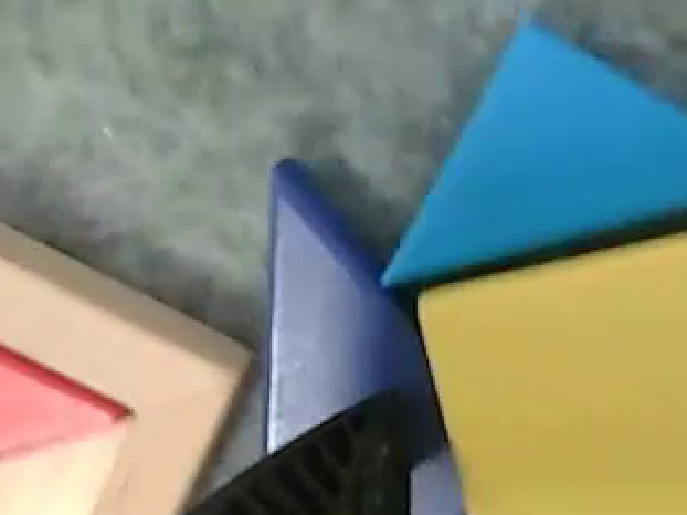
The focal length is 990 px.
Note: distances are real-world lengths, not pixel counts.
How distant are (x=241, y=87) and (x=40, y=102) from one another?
0.025 meters

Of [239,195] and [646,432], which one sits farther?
[239,195]

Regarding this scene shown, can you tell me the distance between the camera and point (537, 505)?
0.110m

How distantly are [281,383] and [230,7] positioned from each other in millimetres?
45

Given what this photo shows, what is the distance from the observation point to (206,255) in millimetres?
130

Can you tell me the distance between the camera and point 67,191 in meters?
0.131

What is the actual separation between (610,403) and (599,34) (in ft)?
0.140

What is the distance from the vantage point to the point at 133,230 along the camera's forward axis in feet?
0.429

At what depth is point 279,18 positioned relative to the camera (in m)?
0.121

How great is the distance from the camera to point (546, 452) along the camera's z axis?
4.28 inches

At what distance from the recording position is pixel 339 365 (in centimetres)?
12.2

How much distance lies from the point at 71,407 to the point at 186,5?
50 mm

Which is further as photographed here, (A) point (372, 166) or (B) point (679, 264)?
(A) point (372, 166)

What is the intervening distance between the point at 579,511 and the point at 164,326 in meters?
0.054

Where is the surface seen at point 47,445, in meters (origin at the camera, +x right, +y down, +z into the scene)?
(-0.036, 0.023, 0.128)

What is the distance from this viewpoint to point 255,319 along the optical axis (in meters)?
0.131

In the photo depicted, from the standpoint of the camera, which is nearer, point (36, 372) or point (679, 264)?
point (679, 264)

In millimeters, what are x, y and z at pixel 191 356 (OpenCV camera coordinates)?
(-18, 12, 122)

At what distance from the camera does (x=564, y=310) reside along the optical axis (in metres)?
0.106

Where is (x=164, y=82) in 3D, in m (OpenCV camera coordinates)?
(-0.021, -0.021, 0.125)
